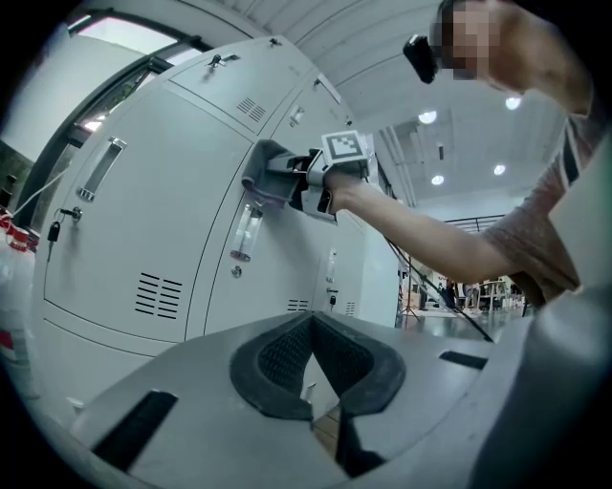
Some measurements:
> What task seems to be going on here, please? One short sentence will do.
Someone seems to be wiping down lockers with a cloth held in a gripper.
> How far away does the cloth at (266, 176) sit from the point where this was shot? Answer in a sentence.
The cloth at (266, 176) is at a depth of 0.269m.
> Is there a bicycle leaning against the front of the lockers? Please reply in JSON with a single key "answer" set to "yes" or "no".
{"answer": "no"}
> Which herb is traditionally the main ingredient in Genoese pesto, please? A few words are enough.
Fresh basil
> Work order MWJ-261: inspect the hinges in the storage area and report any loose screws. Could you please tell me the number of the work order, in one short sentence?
The work order number is MWJ-261.
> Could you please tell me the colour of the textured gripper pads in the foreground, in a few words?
Black or very dark grey
